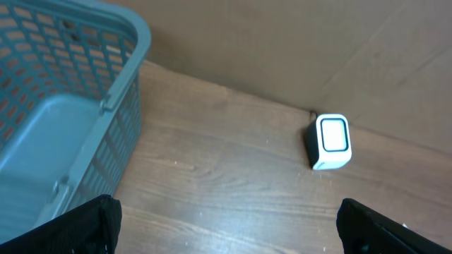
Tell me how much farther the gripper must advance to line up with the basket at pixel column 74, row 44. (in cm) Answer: about 34.3 centimetres
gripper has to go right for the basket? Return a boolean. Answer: false
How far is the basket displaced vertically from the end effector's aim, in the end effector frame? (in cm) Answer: up: 2.8 centimetres
